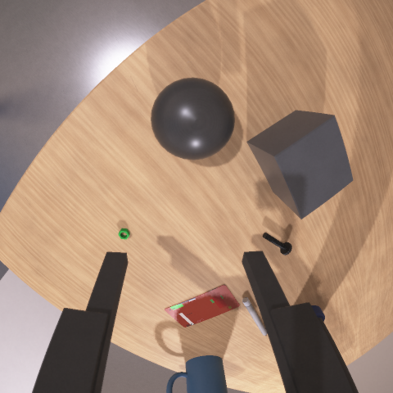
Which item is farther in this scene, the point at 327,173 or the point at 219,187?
the point at 219,187

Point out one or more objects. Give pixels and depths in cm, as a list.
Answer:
- bolt [283, 246]: 22.1 cm
- card [203, 306]: 25.8 cm
- block [303, 160]: 13.4 cm
- nut [123, 236]: 20.4 cm
- ball [192, 119]: 11.7 cm
- mug [202, 375]: 28.4 cm

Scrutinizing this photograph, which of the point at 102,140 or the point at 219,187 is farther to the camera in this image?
the point at 219,187

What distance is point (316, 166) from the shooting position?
0.448 feet

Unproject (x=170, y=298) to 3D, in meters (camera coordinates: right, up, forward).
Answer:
(-0.029, -0.124, 0.248)

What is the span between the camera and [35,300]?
1145mm

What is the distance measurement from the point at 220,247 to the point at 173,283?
7.1 centimetres

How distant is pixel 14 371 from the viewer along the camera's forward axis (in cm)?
66.4

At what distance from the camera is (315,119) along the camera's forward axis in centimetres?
13.7

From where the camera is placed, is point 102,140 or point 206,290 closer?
point 102,140

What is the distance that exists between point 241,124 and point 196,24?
0.303 feet

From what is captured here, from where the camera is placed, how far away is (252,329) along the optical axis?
11.76 inches

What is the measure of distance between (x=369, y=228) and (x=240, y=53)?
0.918 ft

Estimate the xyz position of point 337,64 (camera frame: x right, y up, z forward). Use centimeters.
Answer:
(14.1, 12.7, 15.9)

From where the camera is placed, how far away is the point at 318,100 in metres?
0.172

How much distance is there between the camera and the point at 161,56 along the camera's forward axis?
0.147 metres

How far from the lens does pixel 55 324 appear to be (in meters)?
1.162
